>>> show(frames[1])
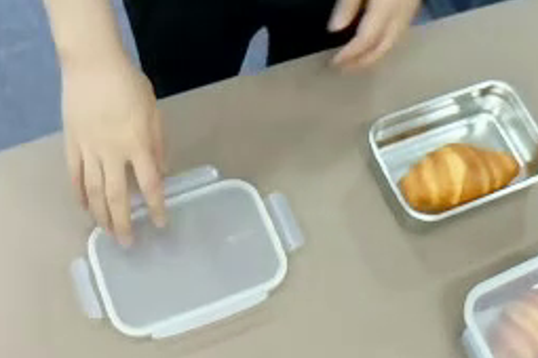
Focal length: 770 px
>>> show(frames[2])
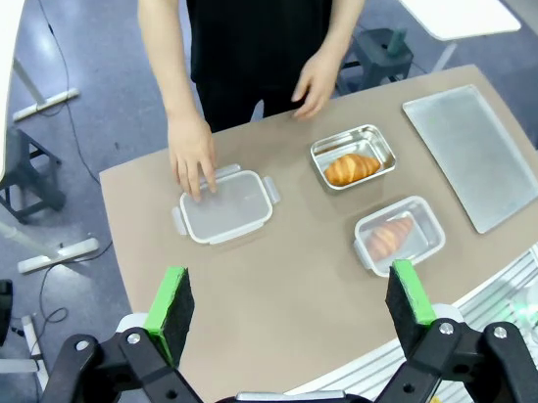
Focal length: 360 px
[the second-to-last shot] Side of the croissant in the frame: right.
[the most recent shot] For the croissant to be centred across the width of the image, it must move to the left.
